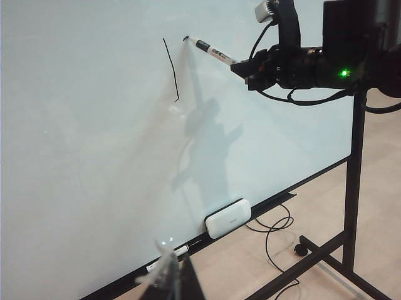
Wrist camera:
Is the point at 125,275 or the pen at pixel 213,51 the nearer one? the pen at pixel 213,51
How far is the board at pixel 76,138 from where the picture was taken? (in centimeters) 51.3 centimetres
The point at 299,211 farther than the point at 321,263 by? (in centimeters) 35.3 centimetres
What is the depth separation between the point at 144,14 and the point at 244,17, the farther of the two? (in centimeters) 9.5 centimetres
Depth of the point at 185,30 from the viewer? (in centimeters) 54.5 centimetres
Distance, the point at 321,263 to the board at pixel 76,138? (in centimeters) 131.3 centimetres
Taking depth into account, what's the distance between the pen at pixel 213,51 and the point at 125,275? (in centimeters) 52.8 centimetres
